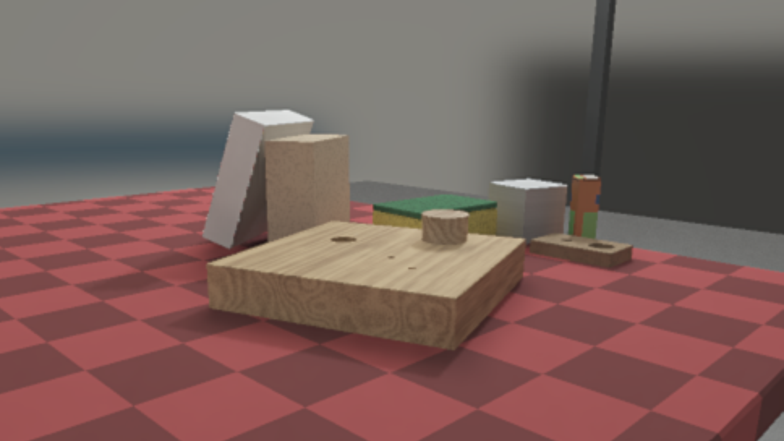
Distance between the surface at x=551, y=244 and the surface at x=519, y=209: 6.5cm
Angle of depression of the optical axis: 10 deg
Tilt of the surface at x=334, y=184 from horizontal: 90 deg
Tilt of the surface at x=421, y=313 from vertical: 0 deg
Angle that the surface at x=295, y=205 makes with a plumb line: 0 deg
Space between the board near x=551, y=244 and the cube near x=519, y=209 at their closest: 1.9cm
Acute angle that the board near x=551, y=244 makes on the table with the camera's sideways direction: 42 deg
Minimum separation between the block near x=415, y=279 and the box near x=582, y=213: 14.0cm
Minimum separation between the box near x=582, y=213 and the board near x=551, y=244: 1.6cm
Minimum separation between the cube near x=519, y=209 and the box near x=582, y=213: 1.1cm
